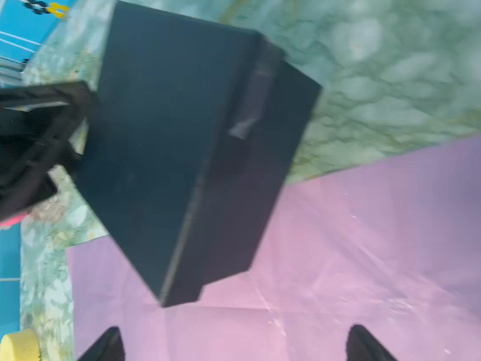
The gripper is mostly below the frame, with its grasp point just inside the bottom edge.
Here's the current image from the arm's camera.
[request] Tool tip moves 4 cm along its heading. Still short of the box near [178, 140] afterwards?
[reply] Yes
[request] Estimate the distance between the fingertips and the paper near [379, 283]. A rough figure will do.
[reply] 10 cm
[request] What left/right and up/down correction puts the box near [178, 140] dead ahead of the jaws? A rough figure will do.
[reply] Left by 3 cm and up by 4 cm
